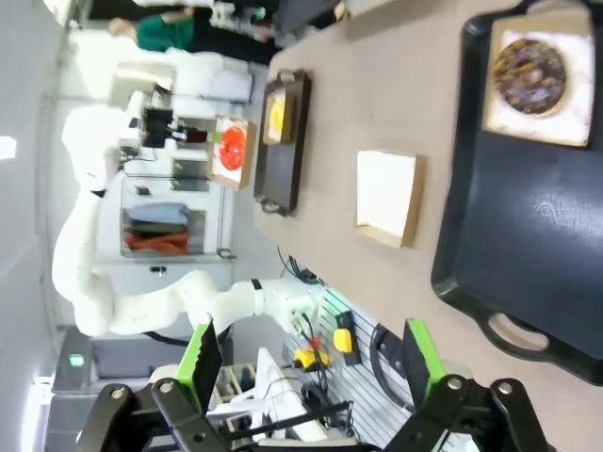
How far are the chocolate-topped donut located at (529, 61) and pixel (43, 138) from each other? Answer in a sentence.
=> It comes to 4270 mm.
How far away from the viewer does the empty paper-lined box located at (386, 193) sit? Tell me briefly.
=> Around 551 mm.
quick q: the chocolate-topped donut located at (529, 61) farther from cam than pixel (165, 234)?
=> Nope
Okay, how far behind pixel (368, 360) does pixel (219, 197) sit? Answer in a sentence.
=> It's 3337 mm farther away.
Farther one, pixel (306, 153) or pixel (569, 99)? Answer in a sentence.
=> Pixel (306, 153) is further.
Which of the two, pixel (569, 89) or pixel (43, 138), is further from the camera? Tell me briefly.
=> Pixel (43, 138), by depth.
